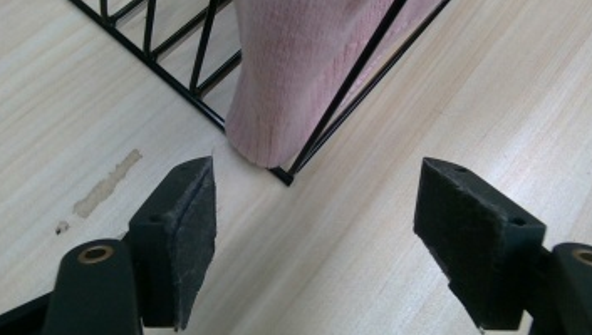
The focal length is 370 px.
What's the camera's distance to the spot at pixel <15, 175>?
Maybe 6.5 inches.

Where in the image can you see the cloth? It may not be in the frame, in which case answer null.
<299, 67>

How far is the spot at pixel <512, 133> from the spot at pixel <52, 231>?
9.2 inches or so.

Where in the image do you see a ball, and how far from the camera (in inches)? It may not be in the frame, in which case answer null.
null

